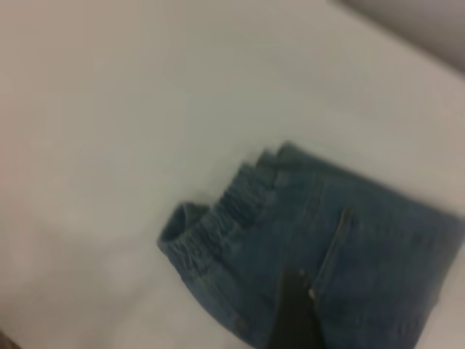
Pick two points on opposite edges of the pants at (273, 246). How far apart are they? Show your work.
Physical span: about 30.9 cm
Opposite edges: (179, 205), (429, 314)
Span in pixels = sqrt((429 - 179)^2 + (314 - 205)^2) = 273 px
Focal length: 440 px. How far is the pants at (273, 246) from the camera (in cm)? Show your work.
Distance = focal length * physical span / span in pixels = 440 * 30.9 / 273 = 49.8 cm
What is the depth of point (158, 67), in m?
0.590
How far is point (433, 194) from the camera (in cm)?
53.5
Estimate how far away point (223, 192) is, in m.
0.541
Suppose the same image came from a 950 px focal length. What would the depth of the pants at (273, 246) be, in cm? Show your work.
Distance = focal length * physical span / span in pixels = 950 * 30.9 / 273 = 107.5 cm
